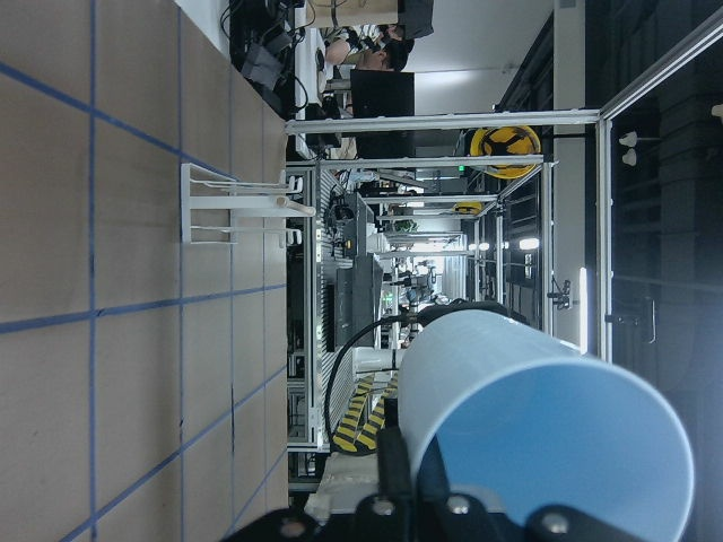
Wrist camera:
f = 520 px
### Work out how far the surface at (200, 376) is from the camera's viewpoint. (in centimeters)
96.7

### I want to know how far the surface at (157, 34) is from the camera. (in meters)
0.821

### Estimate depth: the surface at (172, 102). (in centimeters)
86.8

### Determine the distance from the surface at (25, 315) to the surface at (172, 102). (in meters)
0.471

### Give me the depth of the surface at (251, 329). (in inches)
49.8

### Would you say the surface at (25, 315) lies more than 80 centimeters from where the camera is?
no

